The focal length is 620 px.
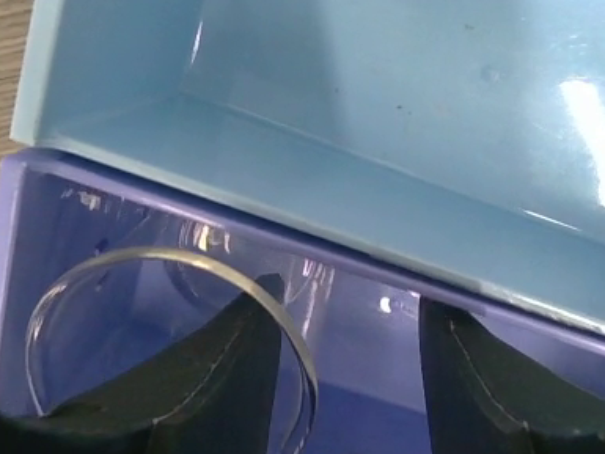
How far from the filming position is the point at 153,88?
154 millimetres

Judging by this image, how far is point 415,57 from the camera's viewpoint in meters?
0.167

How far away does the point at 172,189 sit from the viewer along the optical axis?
113 mm

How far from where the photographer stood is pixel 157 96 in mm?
160

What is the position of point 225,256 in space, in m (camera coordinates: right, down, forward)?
(-0.022, 0.009, 0.186)

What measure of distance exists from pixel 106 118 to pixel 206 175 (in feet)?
0.091

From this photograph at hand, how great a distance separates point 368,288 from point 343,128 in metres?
0.050

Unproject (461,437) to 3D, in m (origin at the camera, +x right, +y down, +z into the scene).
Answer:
(0.024, 0.031, 0.090)

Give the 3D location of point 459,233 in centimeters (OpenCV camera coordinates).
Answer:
(3.5, 0.1, 13.6)

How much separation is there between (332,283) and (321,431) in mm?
44

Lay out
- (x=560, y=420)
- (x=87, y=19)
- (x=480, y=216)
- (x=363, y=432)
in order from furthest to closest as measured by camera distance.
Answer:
(x=363, y=432)
(x=480, y=216)
(x=87, y=19)
(x=560, y=420)

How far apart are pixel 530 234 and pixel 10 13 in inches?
6.08

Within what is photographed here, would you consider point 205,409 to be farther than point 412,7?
No

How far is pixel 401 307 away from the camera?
0.621 feet

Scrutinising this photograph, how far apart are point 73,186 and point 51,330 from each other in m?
0.032

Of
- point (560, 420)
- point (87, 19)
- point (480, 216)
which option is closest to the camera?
point (560, 420)

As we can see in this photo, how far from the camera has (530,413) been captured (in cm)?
7.1

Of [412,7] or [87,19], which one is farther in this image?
[412,7]

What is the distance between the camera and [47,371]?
0.449 feet

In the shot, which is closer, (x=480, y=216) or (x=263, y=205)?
(x=263, y=205)

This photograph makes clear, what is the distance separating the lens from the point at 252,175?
4.93 inches

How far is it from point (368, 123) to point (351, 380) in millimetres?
83

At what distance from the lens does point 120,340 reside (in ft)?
0.608
